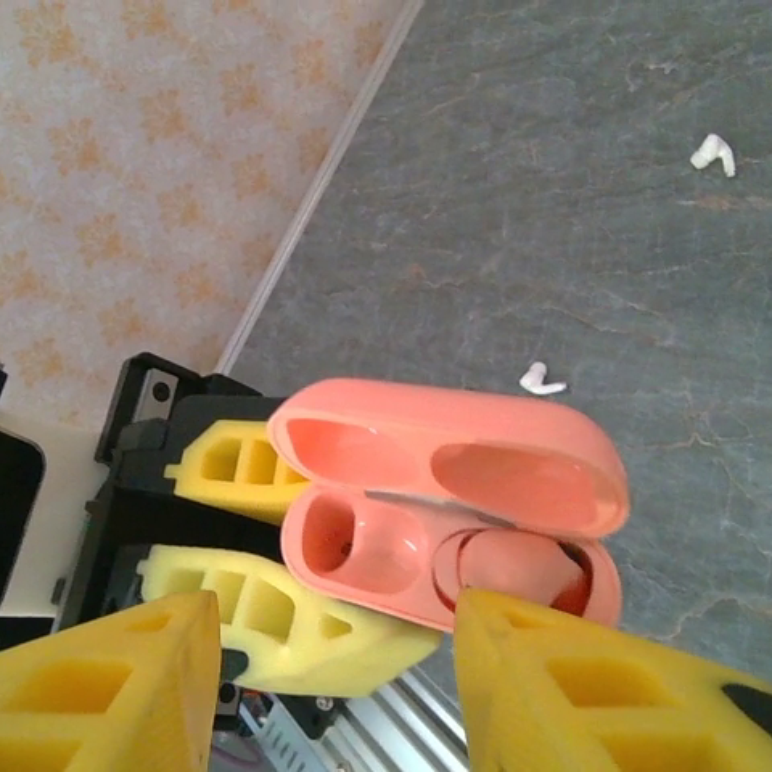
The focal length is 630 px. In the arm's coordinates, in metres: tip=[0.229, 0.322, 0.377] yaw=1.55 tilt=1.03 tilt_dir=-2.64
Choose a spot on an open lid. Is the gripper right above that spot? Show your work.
Open lid: pixel (457, 444)
Going straight down, the gripper lands at: (400, 619)
Gap right in the image ≈ 0.019 m
Gap up in the image ≈ 0.024 m
Image right, in the arm's axes = (cos(yaw), sin(yaw)) = (cos(1.55), sin(1.55)) = (0.021, 1.000)
Image up, in the arm's axes = (-sin(yaw), cos(yaw)) = (-1.000, 0.021)
Move = gap right · image right + gap up · image up = 0.019 · (0.021, 1.000) + 0.024 · (-1.000, 0.021) = (-0.024, 0.020) m
Target = tip + move = (0.229, 0.322) + (-0.024, 0.020) = (0.205, 0.342) m
Distance to move = √((-0.024)² + 0.020²) = 0.031 m
Lined up (within 0.02 m)? 0.031 ≥ 0.02, so no
